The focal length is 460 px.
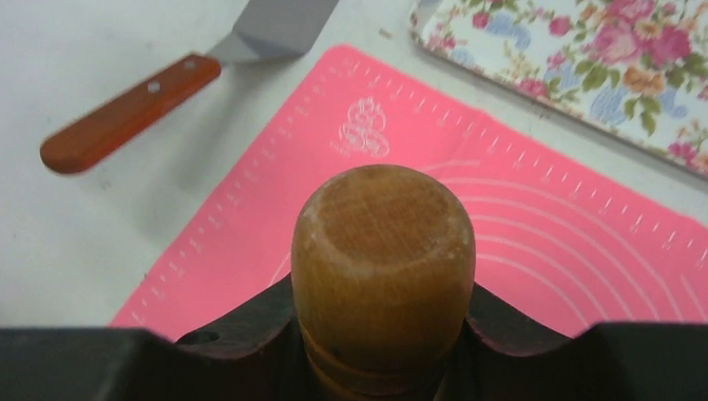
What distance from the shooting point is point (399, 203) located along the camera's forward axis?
0.08 meters

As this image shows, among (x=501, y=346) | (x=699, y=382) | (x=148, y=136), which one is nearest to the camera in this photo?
(x=699, y=382)

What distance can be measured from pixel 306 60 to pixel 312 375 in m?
0.28

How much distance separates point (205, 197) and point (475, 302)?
264 millimetres

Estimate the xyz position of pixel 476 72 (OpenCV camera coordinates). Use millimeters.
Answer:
(82, -86, 301)

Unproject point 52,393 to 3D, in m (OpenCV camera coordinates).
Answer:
(-0.020, 0.013, 0.032)

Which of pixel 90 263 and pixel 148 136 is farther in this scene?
pixel 148 136

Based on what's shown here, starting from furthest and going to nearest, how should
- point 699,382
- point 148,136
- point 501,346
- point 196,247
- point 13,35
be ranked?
point 13,35
point 148,136
point 196,247
point 501,346
point 699,382

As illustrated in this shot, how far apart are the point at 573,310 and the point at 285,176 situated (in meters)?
0.20

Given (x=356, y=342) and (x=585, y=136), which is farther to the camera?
(x=585, y=136)

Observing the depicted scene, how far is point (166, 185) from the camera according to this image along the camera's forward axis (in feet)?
1.09

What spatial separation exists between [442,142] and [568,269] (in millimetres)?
110

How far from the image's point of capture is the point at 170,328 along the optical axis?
0.30 m

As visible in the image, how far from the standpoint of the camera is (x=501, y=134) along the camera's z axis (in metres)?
0.29

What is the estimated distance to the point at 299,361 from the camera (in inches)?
3.63

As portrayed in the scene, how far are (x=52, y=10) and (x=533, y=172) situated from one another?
43.1 centimetres

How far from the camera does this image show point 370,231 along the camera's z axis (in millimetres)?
78

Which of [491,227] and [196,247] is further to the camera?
[196,247]

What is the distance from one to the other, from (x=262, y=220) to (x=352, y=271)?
0.789 ft

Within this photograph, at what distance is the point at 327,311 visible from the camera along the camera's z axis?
0.252ft

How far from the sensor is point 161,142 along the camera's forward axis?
13.63 inches

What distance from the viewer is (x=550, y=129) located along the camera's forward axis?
283mm

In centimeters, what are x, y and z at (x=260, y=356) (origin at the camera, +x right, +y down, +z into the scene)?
(-1.3, 2.2, 6.5)
